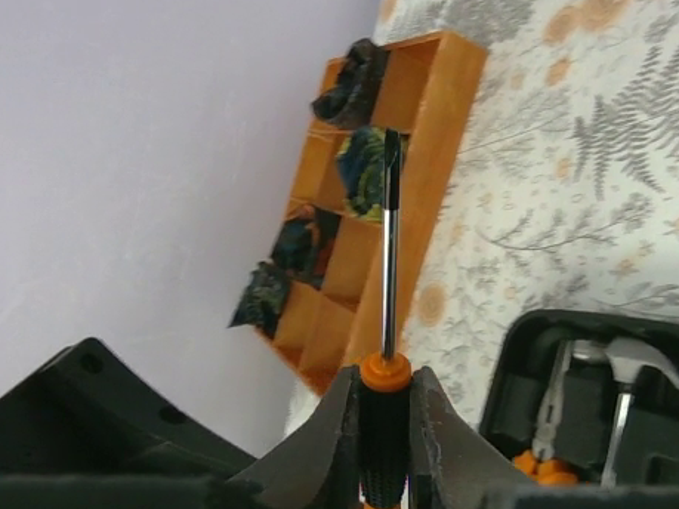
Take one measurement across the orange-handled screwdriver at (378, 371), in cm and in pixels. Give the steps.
Real size ~ 1.2 cm
Edges: (360, 371), (410, 371)
Size in pixels = 410 - 360 = 50 px
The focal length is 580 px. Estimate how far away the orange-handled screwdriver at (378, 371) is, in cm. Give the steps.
Depth = focal length * real size / size in pixels = 580 * 1.2 / 50 = 13.9 cm
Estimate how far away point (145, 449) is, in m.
0.195
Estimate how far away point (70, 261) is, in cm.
63.1
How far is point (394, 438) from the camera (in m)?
0.137
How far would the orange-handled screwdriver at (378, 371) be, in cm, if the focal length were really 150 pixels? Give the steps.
Depth = focal length * real size / size in pixels = 150 * 1.2 / 50 = 3.6 cm
